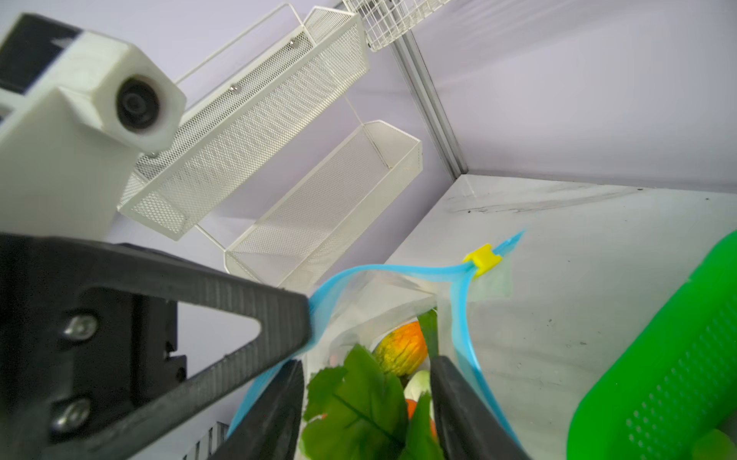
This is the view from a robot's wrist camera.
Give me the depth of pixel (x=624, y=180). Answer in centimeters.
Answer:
38.1
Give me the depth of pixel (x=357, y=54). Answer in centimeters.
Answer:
33.0
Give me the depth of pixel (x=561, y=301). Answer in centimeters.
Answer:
30.6
